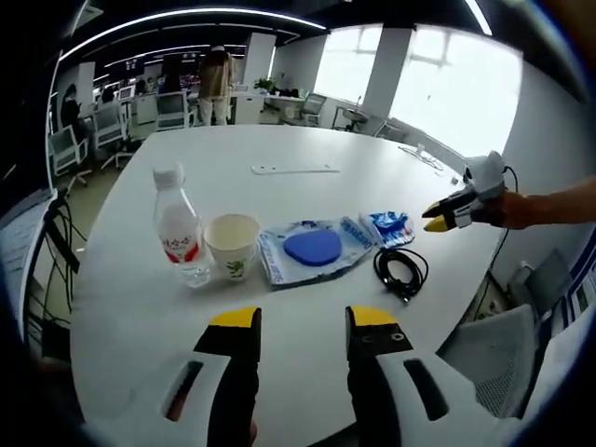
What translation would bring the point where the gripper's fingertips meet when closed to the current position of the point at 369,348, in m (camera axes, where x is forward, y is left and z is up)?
(-0.056, -0.031, -0.004)

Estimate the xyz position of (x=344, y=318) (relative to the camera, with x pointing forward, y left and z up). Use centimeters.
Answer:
(25.2, -5.7, -13.8)

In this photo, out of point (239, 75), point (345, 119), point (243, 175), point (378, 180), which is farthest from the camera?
point (239, 75)

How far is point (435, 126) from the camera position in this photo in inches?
76.08

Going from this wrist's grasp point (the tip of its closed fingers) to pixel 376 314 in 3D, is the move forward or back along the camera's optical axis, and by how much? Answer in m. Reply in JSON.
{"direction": "back", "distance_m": 0.029}

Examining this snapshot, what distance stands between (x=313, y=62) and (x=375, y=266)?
16.983ft

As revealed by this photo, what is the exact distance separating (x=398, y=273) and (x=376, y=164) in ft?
2.025

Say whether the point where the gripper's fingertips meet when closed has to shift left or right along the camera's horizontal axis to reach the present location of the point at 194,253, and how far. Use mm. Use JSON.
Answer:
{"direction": "left", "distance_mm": 124}

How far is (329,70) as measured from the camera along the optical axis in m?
3.332

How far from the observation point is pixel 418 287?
12.09 inches

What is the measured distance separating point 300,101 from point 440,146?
7.877 ft

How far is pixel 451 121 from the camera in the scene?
1.718m

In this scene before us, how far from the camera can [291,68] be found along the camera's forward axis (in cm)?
442.0

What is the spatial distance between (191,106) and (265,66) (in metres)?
3.739

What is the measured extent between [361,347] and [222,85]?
8.930 ft

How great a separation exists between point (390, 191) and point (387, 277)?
39.5 centimetres

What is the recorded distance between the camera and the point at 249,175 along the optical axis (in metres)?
0.512

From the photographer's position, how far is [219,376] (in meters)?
0.049

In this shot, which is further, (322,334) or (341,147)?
(341,147)

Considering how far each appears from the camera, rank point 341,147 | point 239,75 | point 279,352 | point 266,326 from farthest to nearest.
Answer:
point 239,75 > point 341,147 > point 266,326 > point 279,352

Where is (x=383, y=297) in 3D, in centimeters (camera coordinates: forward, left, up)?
(29.0, -13.2, -12.5)

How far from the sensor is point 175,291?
22.7cm

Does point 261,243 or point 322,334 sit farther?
point 261,243

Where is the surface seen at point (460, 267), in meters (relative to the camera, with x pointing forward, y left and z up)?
(0.381, -0.407, -0.119)

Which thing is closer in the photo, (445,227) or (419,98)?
(445,227)

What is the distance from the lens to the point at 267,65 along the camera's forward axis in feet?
14.257

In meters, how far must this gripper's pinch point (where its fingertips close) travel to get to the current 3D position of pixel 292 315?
0.143
